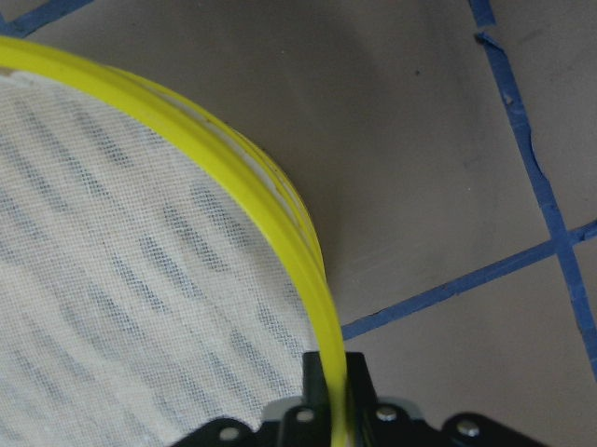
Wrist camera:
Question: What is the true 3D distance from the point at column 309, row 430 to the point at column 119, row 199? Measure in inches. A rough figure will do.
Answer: Somewhere around 4 in.

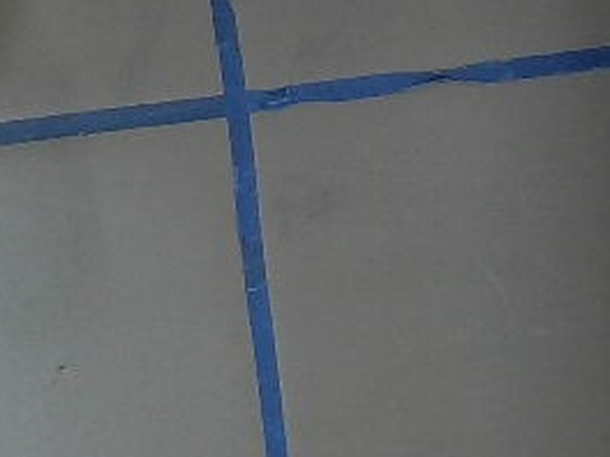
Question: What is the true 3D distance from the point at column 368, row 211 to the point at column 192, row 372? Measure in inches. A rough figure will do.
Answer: Somewhere around 4 in.

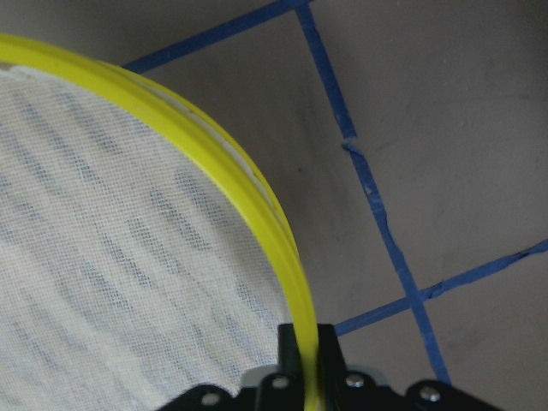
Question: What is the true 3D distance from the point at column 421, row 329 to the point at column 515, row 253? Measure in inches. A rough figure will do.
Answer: Somewhere around 4 in.

